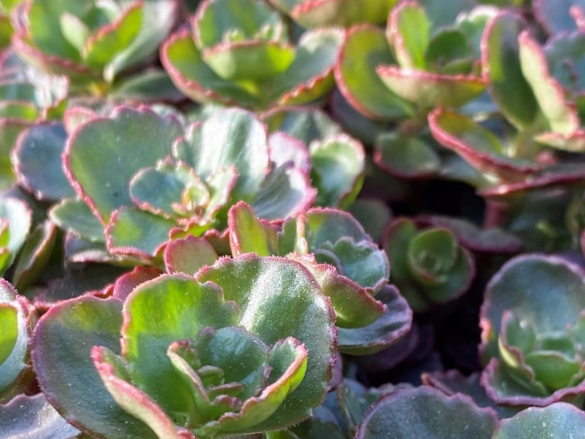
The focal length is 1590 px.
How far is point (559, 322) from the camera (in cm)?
21.9
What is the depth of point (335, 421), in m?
0.206
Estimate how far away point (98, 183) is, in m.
0.212
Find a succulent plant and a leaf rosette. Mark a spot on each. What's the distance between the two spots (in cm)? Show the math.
Succulent plant: at (171, 178), depth ≈ 21.0 cm
Leaf rosette: at (206, 387), depth ≈ 17.2 cm
Gap across the image ≈ 2.5 cm
Depth gap = 21.0 - 17.2 = 3.8 cm
Distance = √(gap across the image² + depth gap²) = √(2.5² + 3.8²) = 4.5 cm
